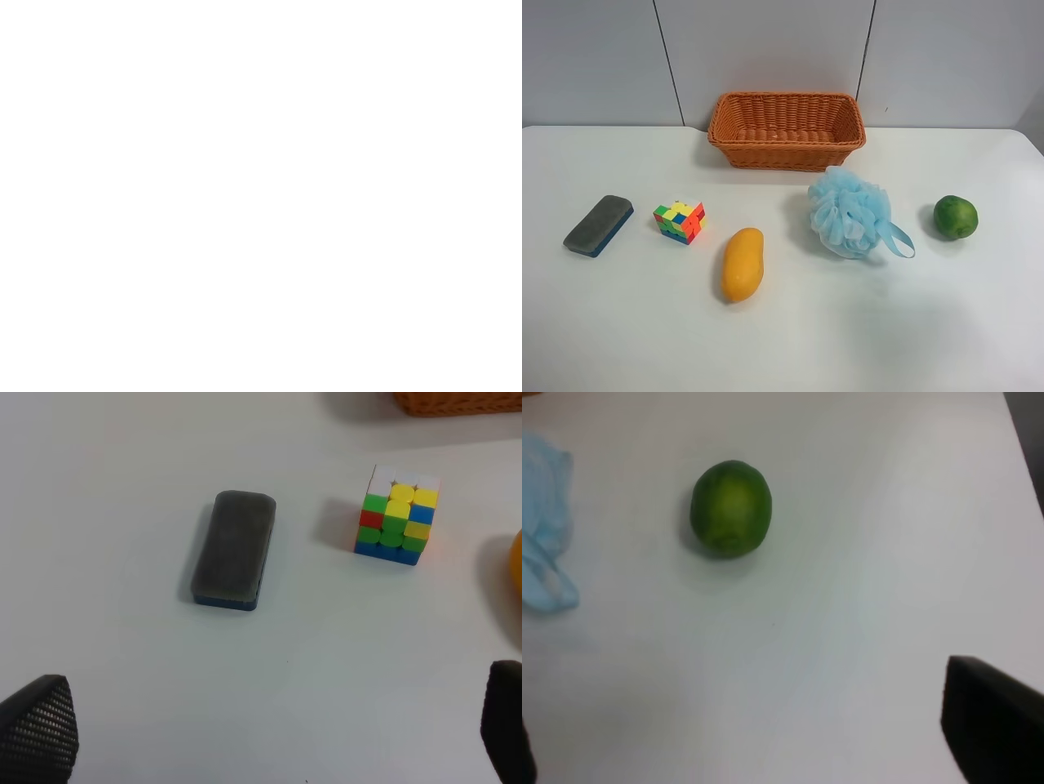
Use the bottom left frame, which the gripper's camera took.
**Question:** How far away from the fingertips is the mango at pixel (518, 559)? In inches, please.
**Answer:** 9.4 inches

